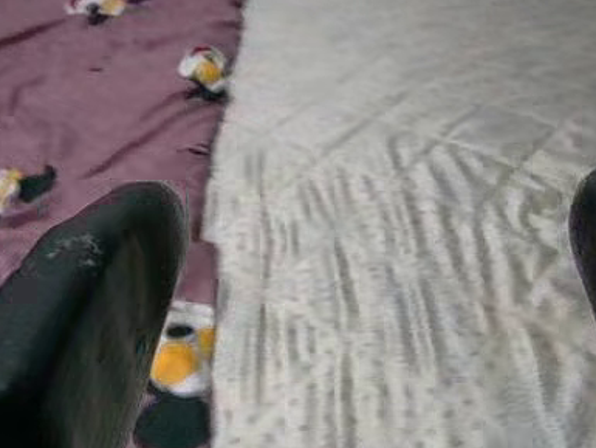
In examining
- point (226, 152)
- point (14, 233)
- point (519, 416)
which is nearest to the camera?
point (519, 416)

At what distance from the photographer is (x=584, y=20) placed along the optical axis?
864mm

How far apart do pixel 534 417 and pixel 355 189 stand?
0.961 feet

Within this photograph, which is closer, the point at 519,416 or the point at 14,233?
the point at 519,416

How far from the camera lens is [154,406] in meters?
0.475

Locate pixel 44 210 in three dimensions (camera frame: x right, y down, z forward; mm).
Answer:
(-254, -15, 653)

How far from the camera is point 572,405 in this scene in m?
0.443

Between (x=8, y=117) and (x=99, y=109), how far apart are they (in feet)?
0.416

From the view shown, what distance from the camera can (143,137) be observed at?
2.428ft

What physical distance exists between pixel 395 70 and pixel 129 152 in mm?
358

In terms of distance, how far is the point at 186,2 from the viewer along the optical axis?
100.5 centimetres

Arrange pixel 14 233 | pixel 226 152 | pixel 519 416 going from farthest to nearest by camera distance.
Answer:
1. pixel 226 152
2. pixel 14 233
3. pixel 519 416

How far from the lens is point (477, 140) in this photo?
0.688 metres

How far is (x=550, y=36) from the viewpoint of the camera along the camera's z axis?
2.770 ft

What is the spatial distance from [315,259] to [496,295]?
0.542 ft

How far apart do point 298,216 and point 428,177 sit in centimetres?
14.2

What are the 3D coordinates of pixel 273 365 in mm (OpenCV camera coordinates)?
(-19, 110, 510)

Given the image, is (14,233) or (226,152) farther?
(226,152)

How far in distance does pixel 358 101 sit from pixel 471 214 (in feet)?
0.818

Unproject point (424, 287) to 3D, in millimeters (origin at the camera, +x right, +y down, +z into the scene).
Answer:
(110, 54, 543)

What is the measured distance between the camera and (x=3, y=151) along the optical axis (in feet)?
2.478

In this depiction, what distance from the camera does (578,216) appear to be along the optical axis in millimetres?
98

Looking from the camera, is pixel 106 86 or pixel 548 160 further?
pixel 106 86
